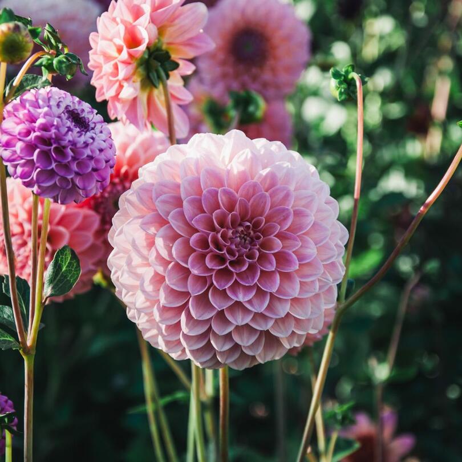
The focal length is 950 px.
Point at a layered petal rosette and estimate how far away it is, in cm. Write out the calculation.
Pixel: (228, 250)
Edges: (137, 324), (319, 177)
Span in the image = sqrt((319 - 137)^2 + (324 - 177)^2) = 234 px
Actual span ≈ 10.1 cm
Distance = focal length * actual span / span in the image = 950 * 10.1 / 234 = 41.0 cm
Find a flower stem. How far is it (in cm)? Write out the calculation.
Pixel: (356, 185)
Edges: (344, 300), (359, 77)
Span in the image = sqrt((359 - 344)^2 + (300 - 77)^2) = 224 px
Actual span ≈ 10.3 cm
Distance = focal length * actual span / span in the image = 950 * 10.3 / 224 = 43.7 cm
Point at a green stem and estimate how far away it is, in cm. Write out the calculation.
Pixel: (28, 405)
Edges: (27, 461), (28, 353)
Span in the image = sqrt((28 - 27)^2 + (461 - 353)^2) = 108 px
Actual span ≈ 4.7 cm
Distance = focal length * actual span / span in the image = 950 * 4.7 / 108 = 41.3 cm
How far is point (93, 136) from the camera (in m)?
0.39
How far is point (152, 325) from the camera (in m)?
0.41
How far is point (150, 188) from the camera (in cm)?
40.5
